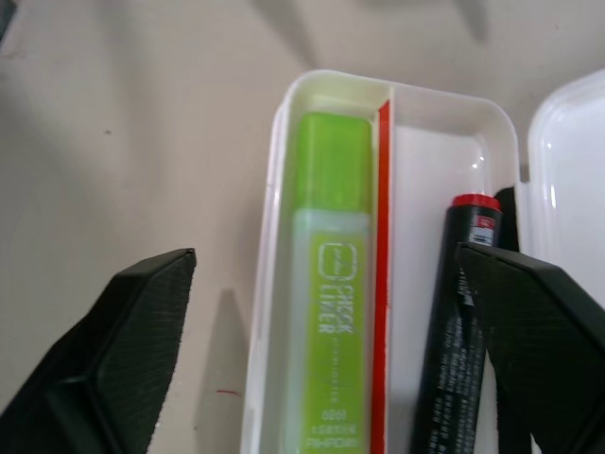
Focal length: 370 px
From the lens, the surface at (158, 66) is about 13.9 cm away.
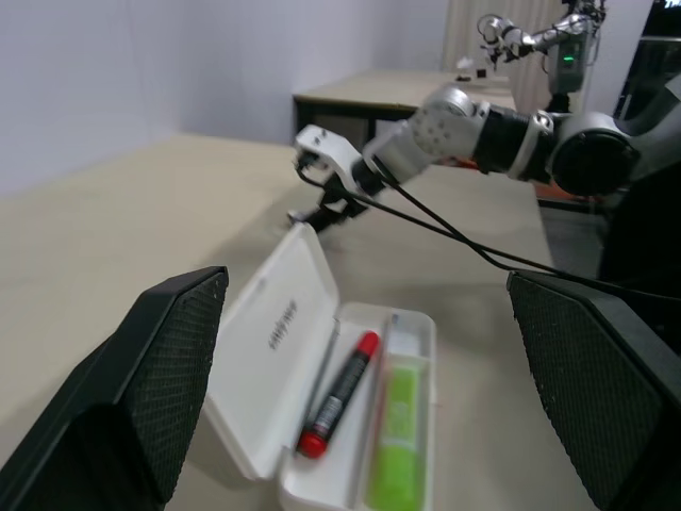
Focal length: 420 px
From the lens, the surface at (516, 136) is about 38.6 cm away.
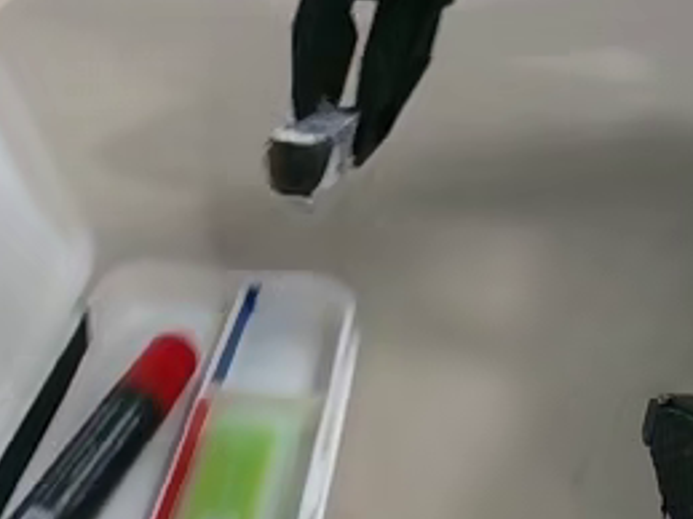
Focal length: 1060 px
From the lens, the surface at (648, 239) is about 38.8 cm away.
